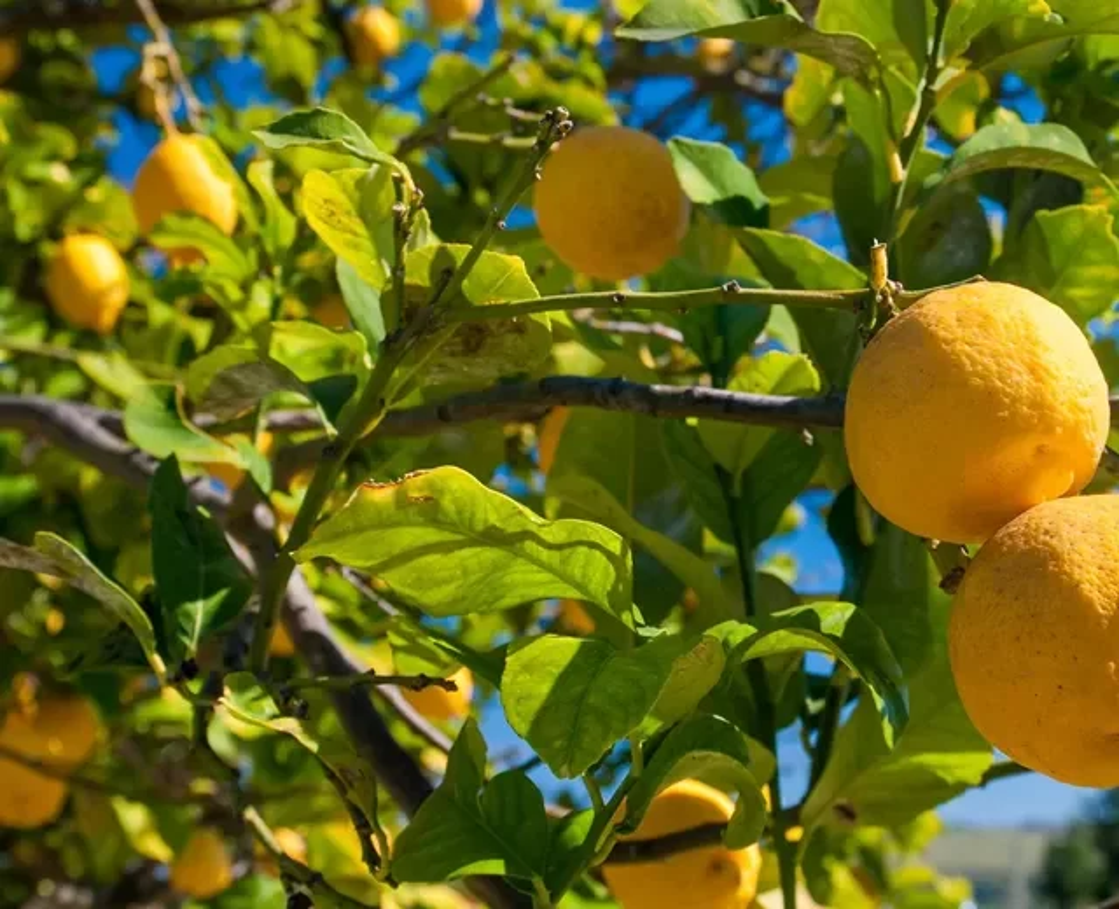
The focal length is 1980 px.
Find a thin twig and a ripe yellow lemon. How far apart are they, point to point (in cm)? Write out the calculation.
Thin twig: pixel (296, 867), depth ≈ 64.2 cm
Ripe yellow lemon: pixel (974, 413), depth ≈ 51.6 cm
Gap in the image plane ≈ 24.2 cm
Depth gap = 64.2 − 51.6 = 12.6 cm
Straight-line distance = √(gap in the image plane² + depth gap²) = √(24.2² + 12.6²) = 27.3 cm
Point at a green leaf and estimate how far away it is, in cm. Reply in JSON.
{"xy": [471, 548], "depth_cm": 54.8}
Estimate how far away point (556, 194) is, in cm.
77.5
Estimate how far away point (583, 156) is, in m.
0.771
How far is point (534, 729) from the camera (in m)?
0.531
